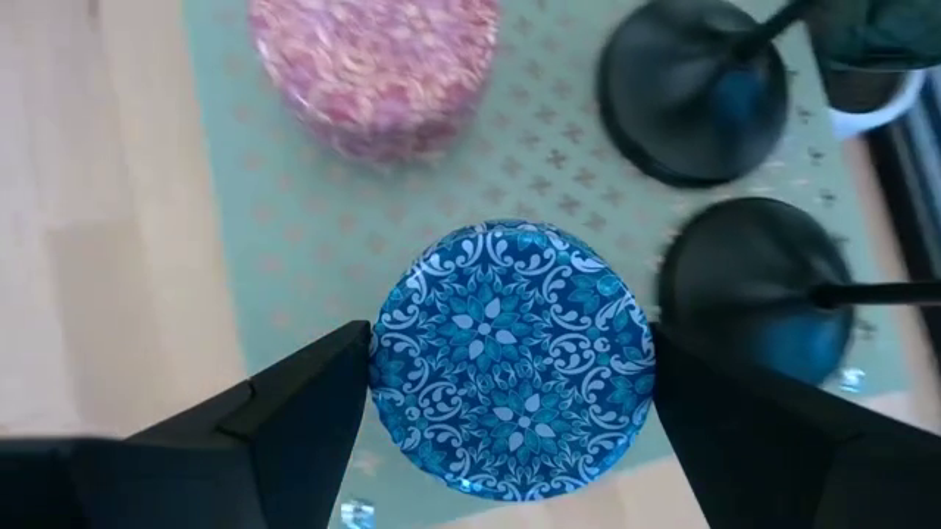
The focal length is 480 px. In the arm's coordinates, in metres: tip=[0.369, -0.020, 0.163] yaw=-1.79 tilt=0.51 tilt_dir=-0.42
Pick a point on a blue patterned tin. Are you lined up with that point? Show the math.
Blue patterned tin: pixel (512, 357)
Where the gripper would land: (514, 342)
Gap right in the picture ≈ -0.003 m
Gap up in the picture ≈ -0.003 m
Picture right, in the arm's axes = (cos(yaw), sin(yaw)) = (cos(-1.79), sin(-1.79)) = (-0.217, -0.976)
Picture up, in the arm's axes = (-sin(yaw), cos(yaw)) = (0.976, -0.217)
Move = gap right × picture right + gap up × picture up = -0.003 × (-0.217, -0.976) + (-0.003) × (0.976, -0.217) = (-0.002, 0.004) m
New position = tip + move = (0.369, -0.020) + (-0.002, 0.004) = (0.367, -0.016) m
Length of the move = √((-0.002)² + 0.004²) = 0.004 m
Lined up (within 0.02 m)? 0.004 < 0.02, so yes
